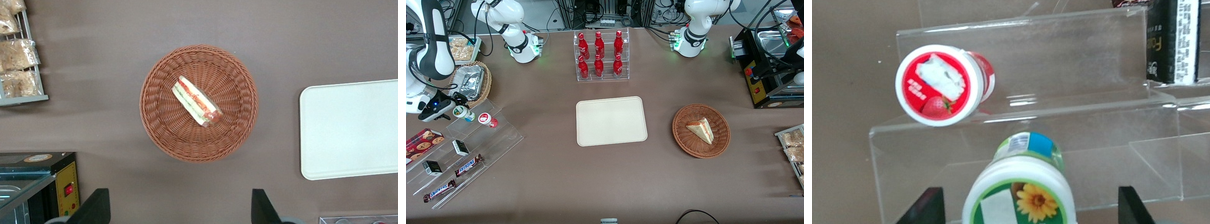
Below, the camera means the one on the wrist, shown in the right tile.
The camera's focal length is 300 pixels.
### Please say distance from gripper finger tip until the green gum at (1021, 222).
Roughly 2 cm

